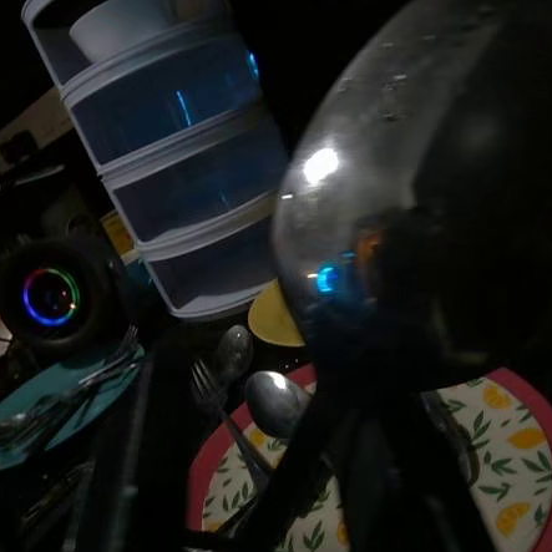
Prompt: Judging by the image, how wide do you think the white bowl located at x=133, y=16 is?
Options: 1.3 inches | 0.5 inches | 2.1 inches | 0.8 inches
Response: 2.1 inches

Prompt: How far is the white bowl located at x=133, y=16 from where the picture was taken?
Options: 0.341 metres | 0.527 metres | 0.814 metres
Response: 0.527 metres

